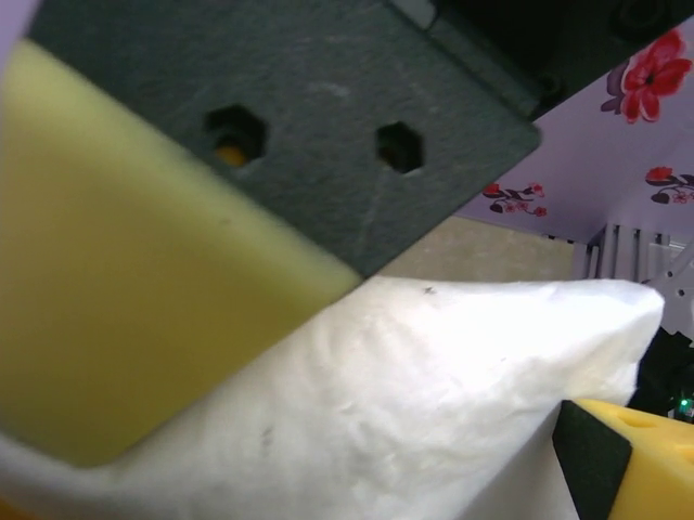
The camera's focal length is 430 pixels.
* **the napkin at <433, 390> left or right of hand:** Right
